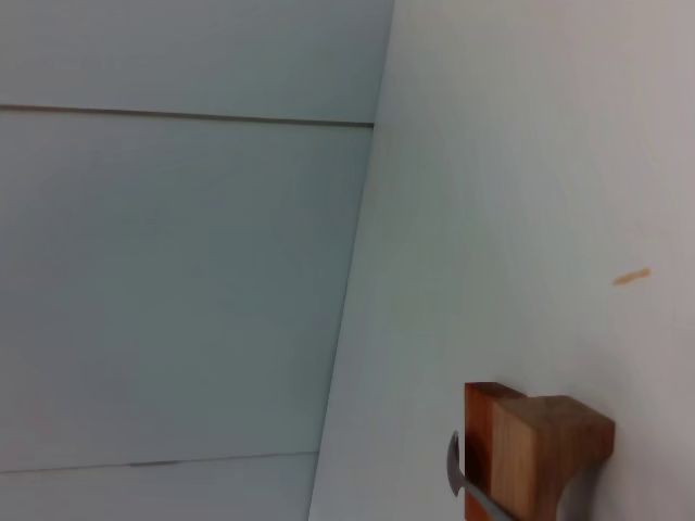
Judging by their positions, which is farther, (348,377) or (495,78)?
(348,377)

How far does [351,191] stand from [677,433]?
0.404 metres

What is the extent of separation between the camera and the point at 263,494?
2.587 feet

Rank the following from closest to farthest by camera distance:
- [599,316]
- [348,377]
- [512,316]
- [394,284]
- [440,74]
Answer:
[599,316] < [512,316] < [440,74] < [394,284] < [348,377]

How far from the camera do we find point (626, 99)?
213 millimetres

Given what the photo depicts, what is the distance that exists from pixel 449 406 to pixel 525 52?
0.188 meters

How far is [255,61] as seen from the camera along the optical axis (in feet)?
1.603

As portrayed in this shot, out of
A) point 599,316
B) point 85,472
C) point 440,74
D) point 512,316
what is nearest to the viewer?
point 599,316

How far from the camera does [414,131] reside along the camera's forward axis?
0.431 m

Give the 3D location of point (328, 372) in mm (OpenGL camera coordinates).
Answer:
(-27, -116, -688)

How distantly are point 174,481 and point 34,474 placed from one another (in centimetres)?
14.4

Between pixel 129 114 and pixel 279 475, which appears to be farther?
pixel 279 475

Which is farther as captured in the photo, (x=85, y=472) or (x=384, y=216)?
(x=85, y=472)

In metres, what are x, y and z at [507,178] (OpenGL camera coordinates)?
(0.069, 0.038, -0.295)

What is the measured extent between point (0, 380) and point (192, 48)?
0.369m

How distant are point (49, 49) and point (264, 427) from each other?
43.5 cm

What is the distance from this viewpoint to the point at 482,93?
1.062ft

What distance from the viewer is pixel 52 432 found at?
0.670 metres

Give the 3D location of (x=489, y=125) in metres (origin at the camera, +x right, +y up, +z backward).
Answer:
(0.064, 0.066, -0.316)

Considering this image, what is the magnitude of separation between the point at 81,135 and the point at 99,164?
0.026m

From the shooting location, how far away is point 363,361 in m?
0.563

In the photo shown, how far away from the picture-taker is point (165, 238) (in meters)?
0.560

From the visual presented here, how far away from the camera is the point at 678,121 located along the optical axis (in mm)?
189
